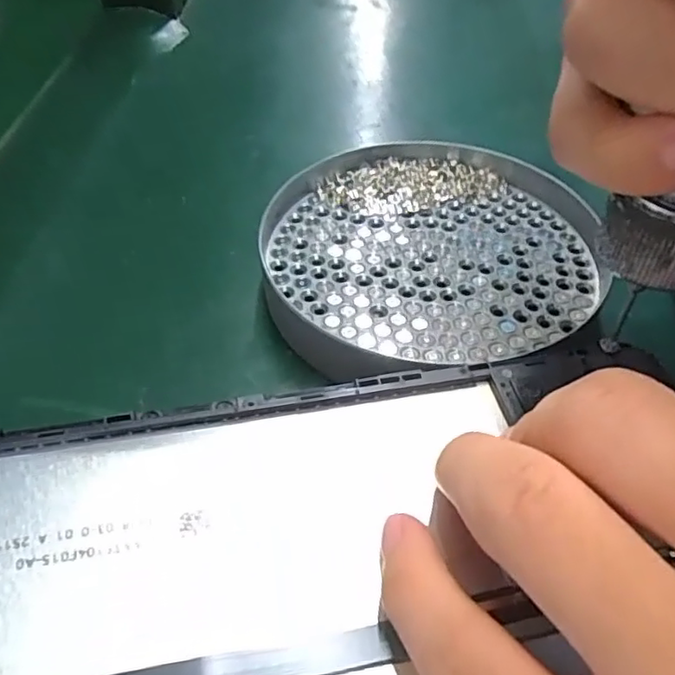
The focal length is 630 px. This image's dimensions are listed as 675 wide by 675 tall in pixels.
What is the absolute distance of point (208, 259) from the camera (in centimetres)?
23.1

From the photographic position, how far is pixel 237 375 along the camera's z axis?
0.19 m

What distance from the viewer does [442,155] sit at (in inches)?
9.73

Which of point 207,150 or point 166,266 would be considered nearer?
point 166,266

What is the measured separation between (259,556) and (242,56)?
30.4 centimetres

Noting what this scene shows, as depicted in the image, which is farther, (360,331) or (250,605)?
(360,331)

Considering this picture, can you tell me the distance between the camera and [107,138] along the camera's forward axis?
284 millimetres

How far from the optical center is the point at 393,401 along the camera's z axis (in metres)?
0.16

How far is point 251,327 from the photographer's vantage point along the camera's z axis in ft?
0.68

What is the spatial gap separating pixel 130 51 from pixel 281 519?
290 mm

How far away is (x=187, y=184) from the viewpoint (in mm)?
262

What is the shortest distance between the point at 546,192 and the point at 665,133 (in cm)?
13.0

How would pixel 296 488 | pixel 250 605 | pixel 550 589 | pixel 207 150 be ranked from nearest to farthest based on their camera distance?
pixel 550 589 < pixel 250 605 < pixel 296 488 < pixel 207 150

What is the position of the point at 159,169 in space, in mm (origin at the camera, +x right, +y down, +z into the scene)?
(-77, -72, 269)

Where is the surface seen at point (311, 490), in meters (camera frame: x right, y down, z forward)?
(-0.006, 0.035, 0.144)

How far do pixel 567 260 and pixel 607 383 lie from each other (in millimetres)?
123

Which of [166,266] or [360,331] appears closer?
[360,331]

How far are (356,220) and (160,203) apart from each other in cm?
8.3

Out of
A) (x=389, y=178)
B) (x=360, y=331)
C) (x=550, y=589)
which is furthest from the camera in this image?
(x=389, y=178)

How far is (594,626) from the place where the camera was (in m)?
0.09

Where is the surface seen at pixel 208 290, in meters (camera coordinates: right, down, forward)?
(-0.045, -0.017, 0.219)

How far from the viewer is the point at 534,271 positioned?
0.689 feet

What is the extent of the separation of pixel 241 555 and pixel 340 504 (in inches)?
0.97
